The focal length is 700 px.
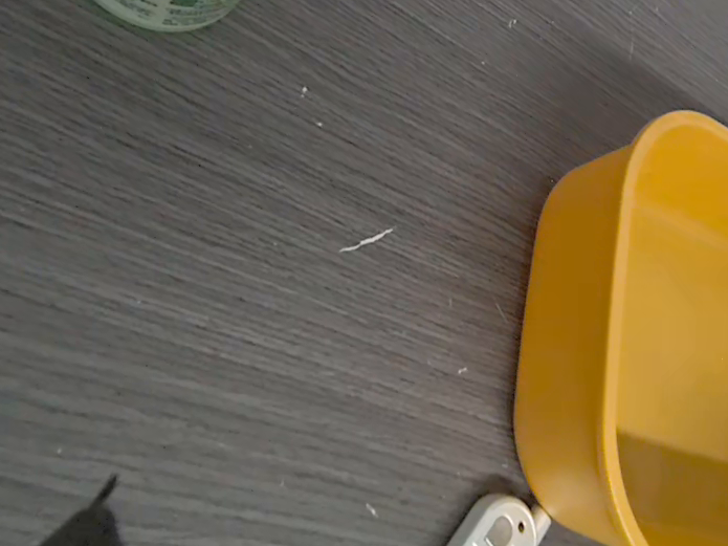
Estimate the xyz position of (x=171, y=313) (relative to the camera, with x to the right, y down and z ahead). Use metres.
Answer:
(-0.058, 0.010, 0.231)

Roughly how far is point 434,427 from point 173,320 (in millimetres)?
103

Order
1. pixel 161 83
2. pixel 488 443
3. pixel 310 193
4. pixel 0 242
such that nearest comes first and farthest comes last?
pixel 0 242 < pixel 161 83 < pixel 310 193 < pixel 488 443

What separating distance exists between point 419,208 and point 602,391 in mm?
95

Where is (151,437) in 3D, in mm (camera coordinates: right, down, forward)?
(-61, 43, 226)

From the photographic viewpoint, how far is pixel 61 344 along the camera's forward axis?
0.216 m

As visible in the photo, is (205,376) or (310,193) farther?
(310,193)

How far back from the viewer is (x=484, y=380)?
0.285 m

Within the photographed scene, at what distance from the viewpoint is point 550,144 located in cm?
31.5

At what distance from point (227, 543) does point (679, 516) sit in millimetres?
203

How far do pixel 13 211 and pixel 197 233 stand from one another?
0.052 meters

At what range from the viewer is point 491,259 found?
0.958 feet

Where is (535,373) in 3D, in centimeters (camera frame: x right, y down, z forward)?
(6.7, 3.5, 27.3)

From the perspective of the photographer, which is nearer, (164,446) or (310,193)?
(164,446)

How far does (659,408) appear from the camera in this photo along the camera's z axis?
12.68 inches

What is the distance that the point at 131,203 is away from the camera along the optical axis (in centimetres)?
22.7

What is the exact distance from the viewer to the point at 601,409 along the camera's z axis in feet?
0.748

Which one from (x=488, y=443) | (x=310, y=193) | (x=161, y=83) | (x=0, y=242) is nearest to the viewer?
(x=0, y=242)

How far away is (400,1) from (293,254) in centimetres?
11.1

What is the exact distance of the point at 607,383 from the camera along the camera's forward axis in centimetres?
23.0

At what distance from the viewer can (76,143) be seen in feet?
0.724

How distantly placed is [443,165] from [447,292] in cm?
4.9

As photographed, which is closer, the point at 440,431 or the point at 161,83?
the point at 161,83
